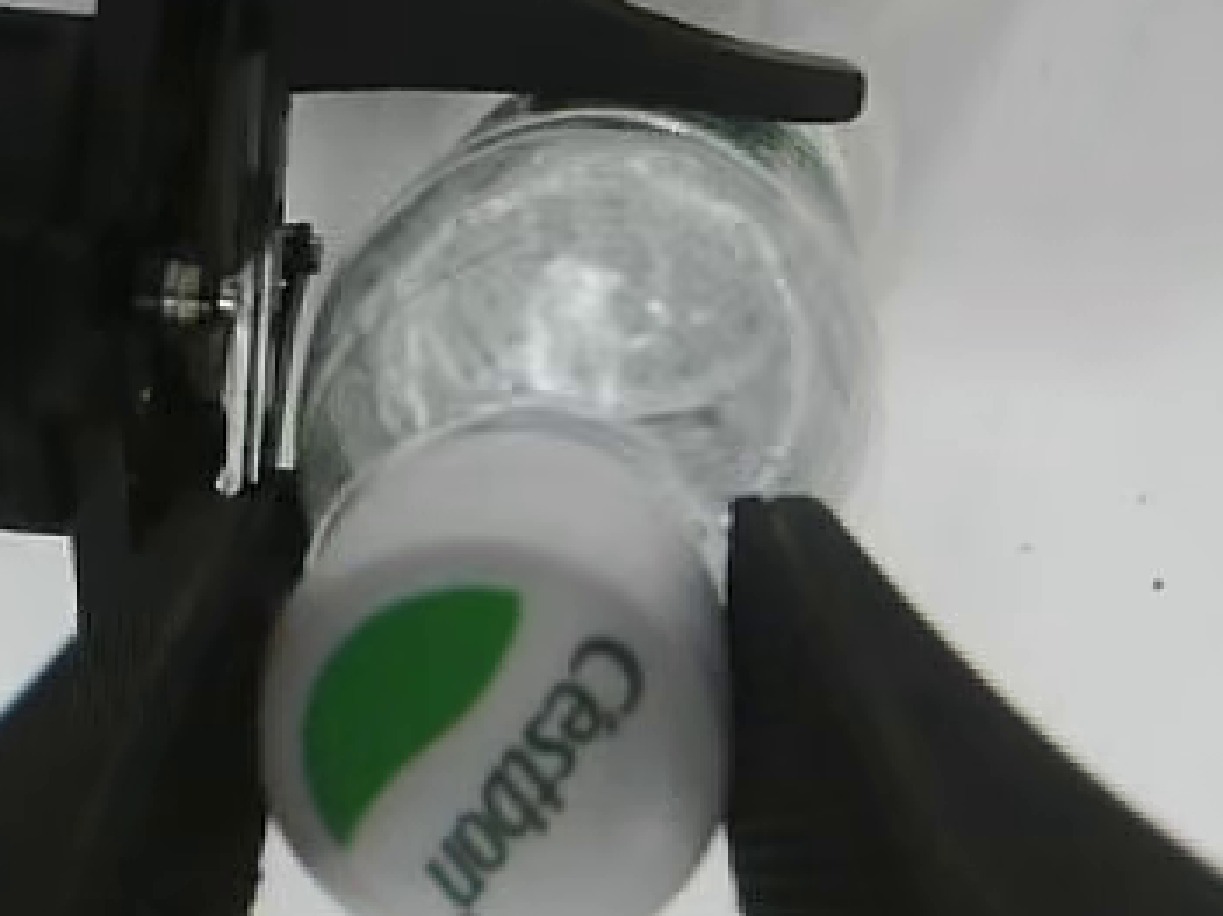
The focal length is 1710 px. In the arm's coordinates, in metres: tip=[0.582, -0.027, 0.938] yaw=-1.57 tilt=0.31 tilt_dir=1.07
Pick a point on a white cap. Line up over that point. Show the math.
White cap: at (496, 705)
Going straight down, the gripper lands at: (504, 628)
Error right in the image: about 0.004 m
Error up in the image: about 0.004 m
Image right, in the arm's axes = (cos(yaw), sin(yaw)) = (cos(-1.57), sin(-1.57)) = (0.001, -1.000)
Image up, in the arm's axes = (-sin(yaw), cos(yaw)) = (1.000, 0.001)
Move = error right * image right + error up * image up = 0.004 * (0.001, -1.000) + 0.004 * (1.000, 0.001) = (0.004, -0.004) m
Target = tip + move = (0.582, -0.027) + (0.004, -0.004) = (0.586, -0.031) m
Length of the move = sqrt(0.004^2 + (-0.004)^2) = 0.006 m
Already lined up (within 0.02 m)? 0.006 < 0.02, so yes
